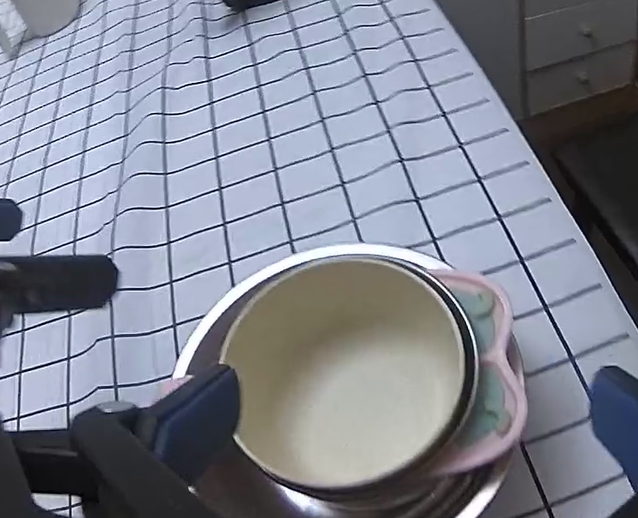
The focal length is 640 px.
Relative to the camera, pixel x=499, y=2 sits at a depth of 113.7 centimetres.
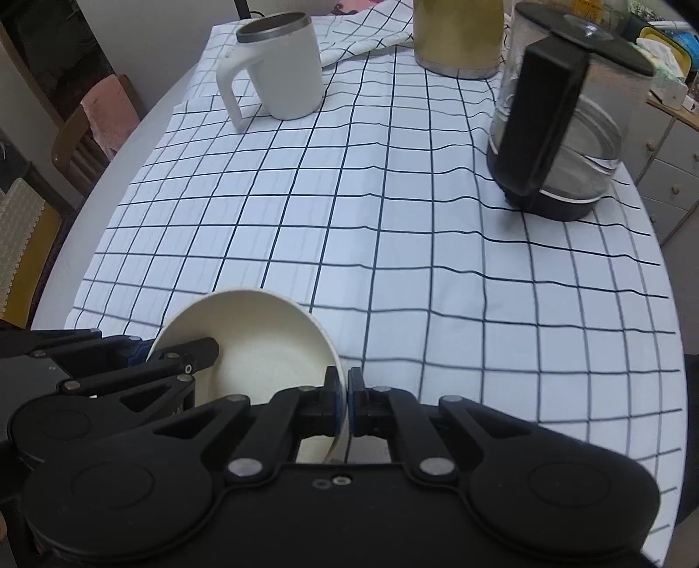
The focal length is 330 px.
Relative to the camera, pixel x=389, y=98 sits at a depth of 37.2 centimetres.
